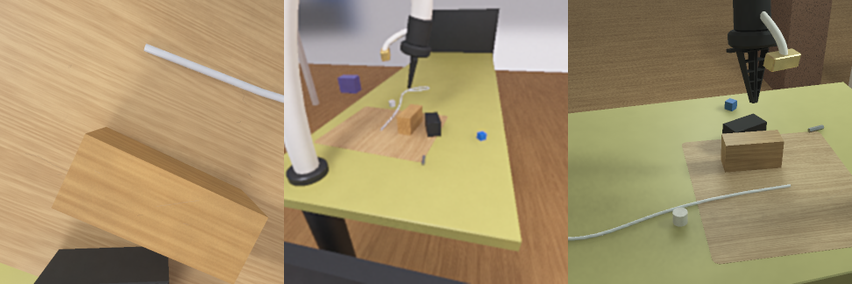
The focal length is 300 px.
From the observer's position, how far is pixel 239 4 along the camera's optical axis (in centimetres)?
20.2

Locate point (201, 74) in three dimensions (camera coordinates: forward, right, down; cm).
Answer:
(20.9, 4.2, -4.8)

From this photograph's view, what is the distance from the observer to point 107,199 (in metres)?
0.163

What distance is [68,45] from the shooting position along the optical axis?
213 mm

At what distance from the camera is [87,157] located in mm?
161

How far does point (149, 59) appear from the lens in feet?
0.691

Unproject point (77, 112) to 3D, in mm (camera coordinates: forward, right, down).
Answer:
(218, -44, -21)

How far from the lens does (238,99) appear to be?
20.9cm

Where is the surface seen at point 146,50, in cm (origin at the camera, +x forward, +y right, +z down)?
(20.6, 0.3, -6.2)

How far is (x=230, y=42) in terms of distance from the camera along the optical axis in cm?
20.5

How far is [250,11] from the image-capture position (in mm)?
202

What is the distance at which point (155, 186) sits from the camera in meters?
0.161
